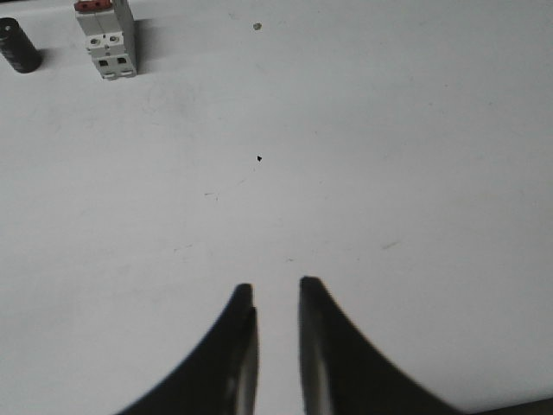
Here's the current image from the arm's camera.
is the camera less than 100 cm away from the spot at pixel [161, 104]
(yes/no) Yes
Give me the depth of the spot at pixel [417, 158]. 38.9 cm
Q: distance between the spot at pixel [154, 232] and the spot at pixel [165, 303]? 6.2 cm
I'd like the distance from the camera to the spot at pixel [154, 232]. 36.1 cm
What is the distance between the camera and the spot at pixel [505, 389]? 30.1 cm
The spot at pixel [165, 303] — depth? 33.3 cm
